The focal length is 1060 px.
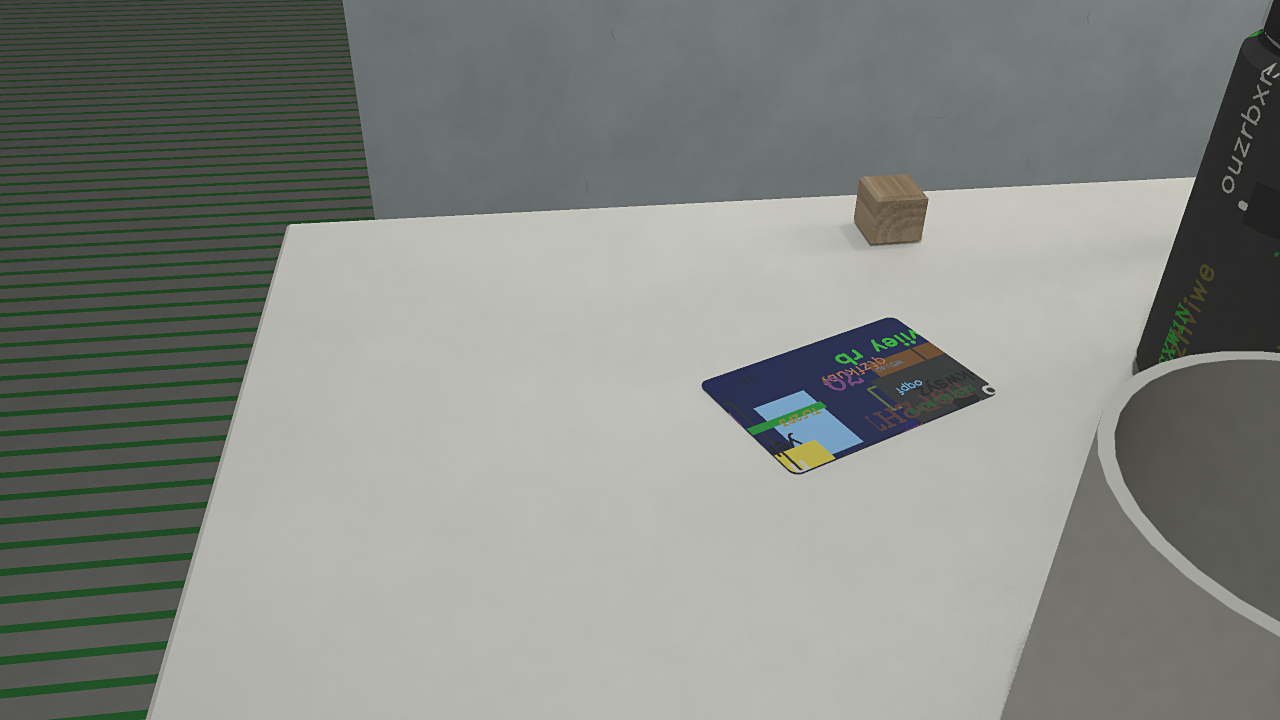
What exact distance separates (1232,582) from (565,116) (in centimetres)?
64.2

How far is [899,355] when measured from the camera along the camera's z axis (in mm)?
373

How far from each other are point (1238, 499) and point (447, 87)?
65.8 cm

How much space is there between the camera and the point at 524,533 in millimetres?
300

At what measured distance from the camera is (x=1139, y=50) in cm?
84.6

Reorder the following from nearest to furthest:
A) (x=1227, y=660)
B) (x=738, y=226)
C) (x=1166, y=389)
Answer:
(x=1227, y=660) → (x=1166, y=389) → (x=738, y=226)

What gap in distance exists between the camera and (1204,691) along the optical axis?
172 mm

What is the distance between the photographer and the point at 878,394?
0.354m

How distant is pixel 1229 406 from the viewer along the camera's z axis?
224 mm

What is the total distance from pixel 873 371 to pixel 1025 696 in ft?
0.510

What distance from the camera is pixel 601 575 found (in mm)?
287

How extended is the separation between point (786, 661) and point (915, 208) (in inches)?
9.02

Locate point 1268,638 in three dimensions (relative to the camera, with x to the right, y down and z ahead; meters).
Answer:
(0.095, 0.042, 0.160)

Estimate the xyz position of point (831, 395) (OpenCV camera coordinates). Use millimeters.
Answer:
(64, 12, 353)

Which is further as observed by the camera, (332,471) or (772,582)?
(332,471)

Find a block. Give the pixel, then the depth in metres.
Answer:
[890, 209], 0.430 metres

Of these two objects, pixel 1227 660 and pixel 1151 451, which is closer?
pixel 1227 660

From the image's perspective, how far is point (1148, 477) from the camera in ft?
0.764
